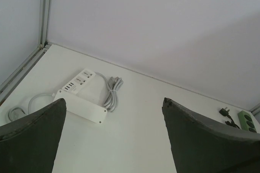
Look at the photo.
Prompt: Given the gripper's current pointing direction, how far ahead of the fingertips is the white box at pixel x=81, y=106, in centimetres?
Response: about 17.1 centimetres

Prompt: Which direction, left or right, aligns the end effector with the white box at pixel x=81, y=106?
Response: left

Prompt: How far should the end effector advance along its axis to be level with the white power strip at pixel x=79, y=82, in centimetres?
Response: about 28.0 centimetres

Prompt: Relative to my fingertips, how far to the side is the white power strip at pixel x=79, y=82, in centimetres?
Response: left by 12.3 centimetres

